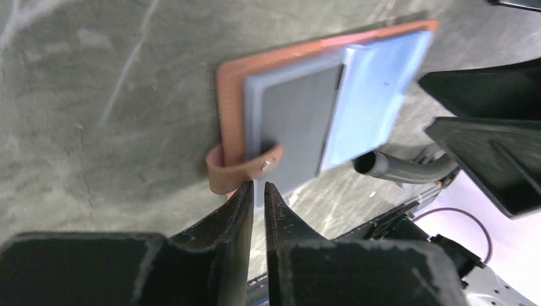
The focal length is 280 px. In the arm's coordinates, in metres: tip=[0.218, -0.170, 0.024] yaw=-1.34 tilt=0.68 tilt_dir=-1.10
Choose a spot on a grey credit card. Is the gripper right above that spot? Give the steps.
Grey credit card: at (289, 94)
Spot straight below the gripper: (239, 167)
Offset right in the image ~ 0.025 m
Offset up in the image ~ 0.044 m
Image right, in the arm's axes = (cos(yaw), sin(yaw)) = (cos(-1.34), sin(-1.34)) = (0.229, -0.973)
Image up, in the arm's axes = (-sin(yaw), cos(yaw)) = (0.973, 0.229)
Move = offset right * image right + offset up * image up = 0.025 * (0.229, -0.973) + 0.044 * (0.973, 0.229) = (0.049, -0.014) m
New position = tip + move = (0.218, -0.170) + (0.049, -0.014) = (0.267, -0.184) m
Distance to move = sqrt(0.049**2 + (-0.014)**2) = 0.051 m
Lined up (within 0.02 m)? 0.051 >= 0.02, so no
